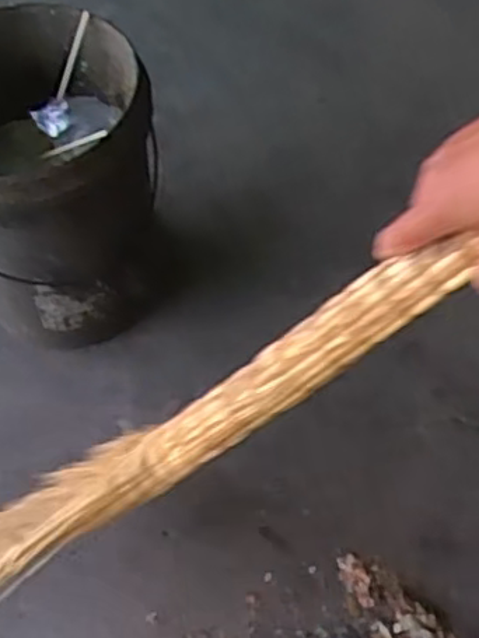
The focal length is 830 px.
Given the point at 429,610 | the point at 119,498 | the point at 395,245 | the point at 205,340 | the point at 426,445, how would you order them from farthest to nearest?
the point at 205,340, the point at 426,445, the point at 429,610, the point at 119,498, the point at 395,245

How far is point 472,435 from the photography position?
1146mm

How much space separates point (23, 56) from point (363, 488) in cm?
74.0

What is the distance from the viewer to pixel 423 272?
0.508m

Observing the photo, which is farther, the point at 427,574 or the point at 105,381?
the point at 105,381

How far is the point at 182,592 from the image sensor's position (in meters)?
1.019

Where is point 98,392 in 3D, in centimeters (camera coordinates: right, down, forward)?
(-20.9, 11.0, 121.9)

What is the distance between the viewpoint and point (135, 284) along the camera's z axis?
1.166 meters

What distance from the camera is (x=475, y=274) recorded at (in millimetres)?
495

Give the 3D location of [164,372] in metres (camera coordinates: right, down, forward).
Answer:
(-0.113, 0.082, 1.243)

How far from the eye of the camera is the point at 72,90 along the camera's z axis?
1.202 metres

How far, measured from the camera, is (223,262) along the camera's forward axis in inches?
50.28

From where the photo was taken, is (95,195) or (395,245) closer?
(395,245)

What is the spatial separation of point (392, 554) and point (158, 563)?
299mm

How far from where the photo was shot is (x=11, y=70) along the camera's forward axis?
3.795ft

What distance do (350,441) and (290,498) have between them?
4.63 inches

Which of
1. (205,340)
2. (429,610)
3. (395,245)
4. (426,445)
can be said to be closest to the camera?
(395,245)

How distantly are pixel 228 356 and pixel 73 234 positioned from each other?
35.6 centimetres

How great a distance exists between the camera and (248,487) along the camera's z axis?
1087mm

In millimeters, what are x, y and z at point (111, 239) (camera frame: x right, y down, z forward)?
(-167, -101, 1083)

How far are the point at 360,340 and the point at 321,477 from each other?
1.927ft

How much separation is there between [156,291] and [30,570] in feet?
1.862

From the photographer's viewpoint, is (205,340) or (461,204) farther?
(205,340)
